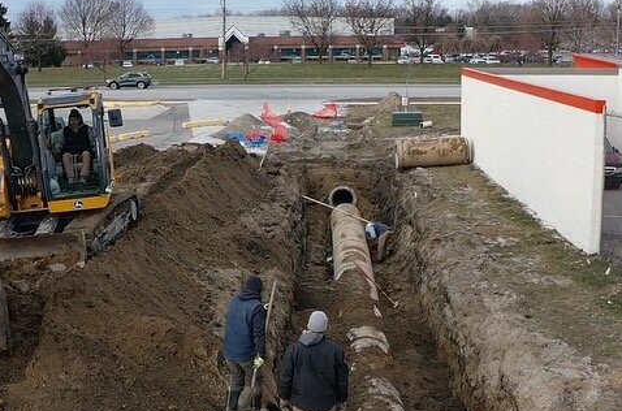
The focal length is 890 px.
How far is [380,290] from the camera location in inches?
718

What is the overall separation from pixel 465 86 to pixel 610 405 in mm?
19562

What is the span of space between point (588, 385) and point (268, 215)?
39.4 ft

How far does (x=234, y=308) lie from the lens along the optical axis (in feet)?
32.2

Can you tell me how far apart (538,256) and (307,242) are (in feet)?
25.5

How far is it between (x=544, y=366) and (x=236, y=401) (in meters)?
3.79

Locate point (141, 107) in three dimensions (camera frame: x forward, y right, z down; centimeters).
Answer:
(4964, -944, -546)

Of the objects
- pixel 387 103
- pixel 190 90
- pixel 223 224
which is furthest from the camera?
pixel 190 90

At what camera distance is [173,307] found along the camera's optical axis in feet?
42.8

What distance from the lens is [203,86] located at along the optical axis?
211 feet

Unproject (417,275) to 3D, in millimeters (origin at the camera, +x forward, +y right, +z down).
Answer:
(17912, 2120, 1394)

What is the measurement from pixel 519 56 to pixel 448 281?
6897 centimetres

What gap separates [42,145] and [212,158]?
9523 millimetres

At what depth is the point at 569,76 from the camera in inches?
1115

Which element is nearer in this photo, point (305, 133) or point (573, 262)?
point (573, 262)

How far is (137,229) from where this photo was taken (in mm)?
16319

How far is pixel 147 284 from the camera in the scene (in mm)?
13362

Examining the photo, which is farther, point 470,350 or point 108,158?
point 108,158

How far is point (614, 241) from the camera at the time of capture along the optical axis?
51.0ft

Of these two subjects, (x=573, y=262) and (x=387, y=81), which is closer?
(x=573, y=262)

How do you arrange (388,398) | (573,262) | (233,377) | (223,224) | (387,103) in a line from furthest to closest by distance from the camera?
(387,103), (223,224), (573,262), (388,398), (233,377)

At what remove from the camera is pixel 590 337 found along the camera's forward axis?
11543mm

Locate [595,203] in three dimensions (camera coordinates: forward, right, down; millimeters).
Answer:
(14948, 4714, -30)
